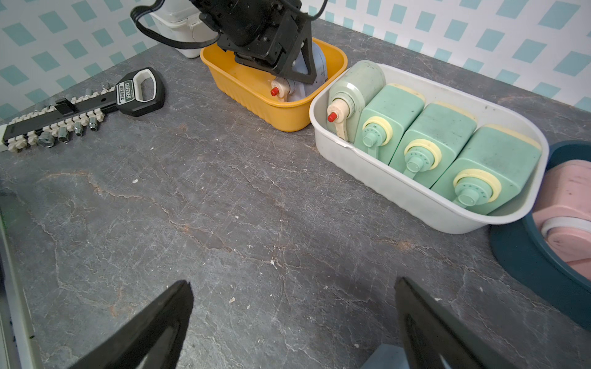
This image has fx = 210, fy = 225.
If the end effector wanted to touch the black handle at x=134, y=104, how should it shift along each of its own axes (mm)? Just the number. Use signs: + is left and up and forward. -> +293, +32, +333
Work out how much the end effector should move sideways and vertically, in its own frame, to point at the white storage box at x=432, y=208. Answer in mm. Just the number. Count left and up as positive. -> -146, -35
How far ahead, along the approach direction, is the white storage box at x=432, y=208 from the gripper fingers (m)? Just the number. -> 0.119
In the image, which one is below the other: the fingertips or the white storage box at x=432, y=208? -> the fingertips
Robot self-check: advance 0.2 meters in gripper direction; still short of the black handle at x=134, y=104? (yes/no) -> yes
